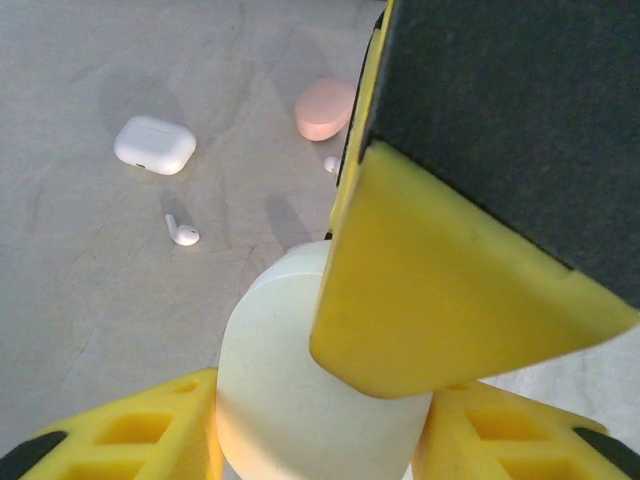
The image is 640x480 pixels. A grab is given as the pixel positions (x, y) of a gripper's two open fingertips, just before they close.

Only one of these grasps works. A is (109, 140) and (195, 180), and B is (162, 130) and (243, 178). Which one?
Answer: A

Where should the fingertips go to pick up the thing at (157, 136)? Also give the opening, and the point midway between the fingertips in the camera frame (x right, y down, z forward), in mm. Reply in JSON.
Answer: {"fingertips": [[132, 182], [182, 123]], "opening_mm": 68, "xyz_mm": [-126, -73, 317]}

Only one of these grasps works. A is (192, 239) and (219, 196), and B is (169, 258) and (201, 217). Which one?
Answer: B

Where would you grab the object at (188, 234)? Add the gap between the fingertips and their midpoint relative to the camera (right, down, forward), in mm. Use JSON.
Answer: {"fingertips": [[173, 253], [196, 221]], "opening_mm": 30, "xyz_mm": [-94, -3, 286]}

